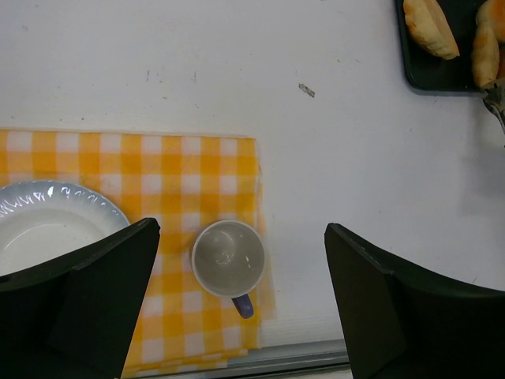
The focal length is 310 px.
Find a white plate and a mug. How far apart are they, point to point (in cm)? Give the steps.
White plate: at (50, 217), depth ≈ 35.4 cm
Mug: at (229, 258), depth ≈ 39.3 cm
Gap in the image plane ≈ 21.1 cm
Depth gap = 39.3 - 35.4 = 3.9 cm
Distance = √(gap in the image plane² + depth gap²) = √(21.1² + 3.9²) = 21.5 cm
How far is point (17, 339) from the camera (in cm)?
6.2
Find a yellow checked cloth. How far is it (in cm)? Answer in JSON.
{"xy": [188, 181], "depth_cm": 40.5}
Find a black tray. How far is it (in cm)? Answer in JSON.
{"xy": [428, 73], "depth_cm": 55.5}
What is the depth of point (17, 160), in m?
0.354
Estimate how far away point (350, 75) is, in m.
0.511
